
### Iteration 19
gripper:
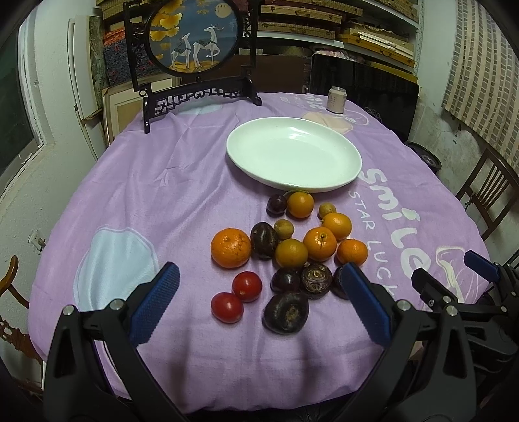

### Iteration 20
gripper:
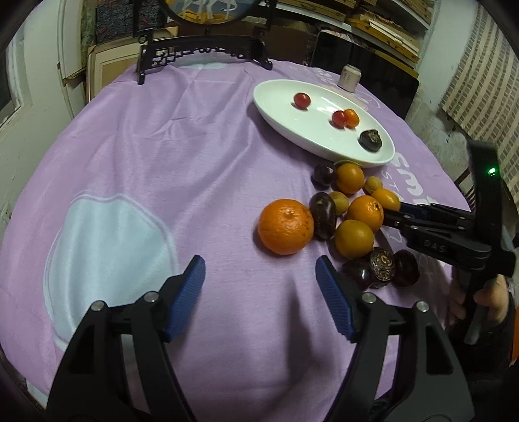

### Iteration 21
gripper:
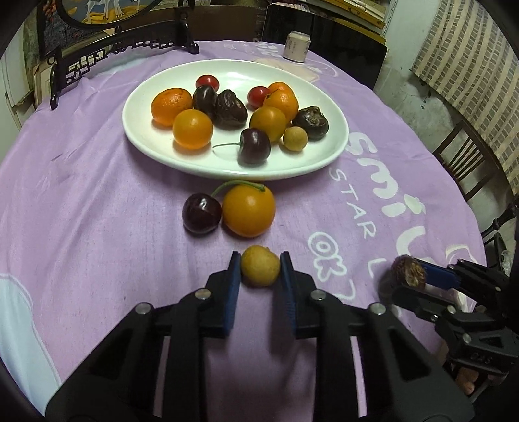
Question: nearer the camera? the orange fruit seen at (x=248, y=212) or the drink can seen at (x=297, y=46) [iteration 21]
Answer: The orange fruit.

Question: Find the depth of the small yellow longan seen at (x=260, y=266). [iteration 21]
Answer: Roughly 110 millimeters.

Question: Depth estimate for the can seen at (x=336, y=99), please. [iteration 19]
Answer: Roughly 573 millimeters.

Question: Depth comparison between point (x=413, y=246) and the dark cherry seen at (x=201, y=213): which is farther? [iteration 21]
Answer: Point (x=413, y=246).

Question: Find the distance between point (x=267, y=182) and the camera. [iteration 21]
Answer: Roughly 173 millimeters.

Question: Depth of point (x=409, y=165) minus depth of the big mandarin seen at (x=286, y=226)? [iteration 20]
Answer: Roughly 175 millimeters.

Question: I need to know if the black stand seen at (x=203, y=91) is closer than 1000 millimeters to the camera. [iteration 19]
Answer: Yep.

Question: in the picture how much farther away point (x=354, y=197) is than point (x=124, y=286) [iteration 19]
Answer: Roughly 129 millimeters.

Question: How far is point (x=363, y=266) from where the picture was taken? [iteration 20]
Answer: Roughly 142 millimeters.

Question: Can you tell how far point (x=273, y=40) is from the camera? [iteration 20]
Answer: Roughly 914 millimeters.

